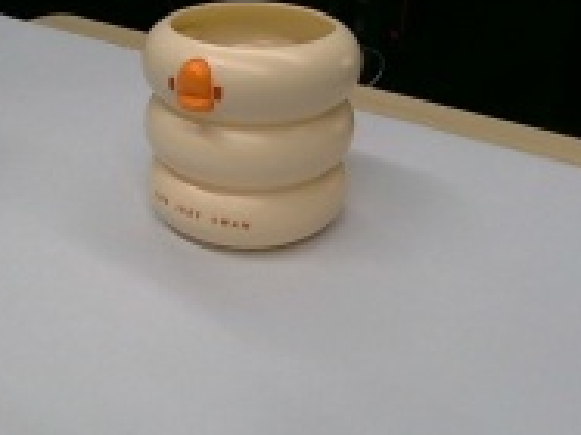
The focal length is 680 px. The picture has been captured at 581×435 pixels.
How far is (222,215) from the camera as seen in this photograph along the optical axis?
307 millimetres

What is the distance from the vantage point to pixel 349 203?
14.56 inches

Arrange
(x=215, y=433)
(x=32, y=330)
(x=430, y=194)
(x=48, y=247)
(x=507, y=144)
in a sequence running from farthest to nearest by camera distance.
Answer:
(x=507, y=144) > (x=430, y=194) > (x=48, y=247) > (x=32, y=330) > (x=215, y=433)

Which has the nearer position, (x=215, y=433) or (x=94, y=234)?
(x=215, y=433)

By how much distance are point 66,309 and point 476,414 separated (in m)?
0.164

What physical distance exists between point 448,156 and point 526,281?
0.412 ft

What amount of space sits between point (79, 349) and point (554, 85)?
4.629 feet

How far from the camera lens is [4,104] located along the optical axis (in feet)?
1.508

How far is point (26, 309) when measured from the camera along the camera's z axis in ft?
0.911

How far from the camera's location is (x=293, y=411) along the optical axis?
0.243m

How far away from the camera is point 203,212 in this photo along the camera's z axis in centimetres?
30.9

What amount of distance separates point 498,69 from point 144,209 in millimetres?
1410

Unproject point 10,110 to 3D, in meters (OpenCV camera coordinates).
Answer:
(-0.197, -0.075, 0.453)

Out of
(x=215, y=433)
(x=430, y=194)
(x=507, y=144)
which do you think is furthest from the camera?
(x=507, y=144)

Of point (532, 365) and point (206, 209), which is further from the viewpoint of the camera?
point (206, 209)

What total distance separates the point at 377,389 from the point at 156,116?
0.499 ft

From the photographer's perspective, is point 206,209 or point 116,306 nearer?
point 116,306

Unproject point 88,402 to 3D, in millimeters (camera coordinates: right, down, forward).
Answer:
(-72, 66, 239)

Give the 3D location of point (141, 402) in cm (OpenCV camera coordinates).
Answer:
(-5.4, 6.6, 24.1)

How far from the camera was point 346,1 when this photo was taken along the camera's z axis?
72.44 inches

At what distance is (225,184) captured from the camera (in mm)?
301

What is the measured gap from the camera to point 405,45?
6.198 feet

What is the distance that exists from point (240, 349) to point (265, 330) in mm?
15
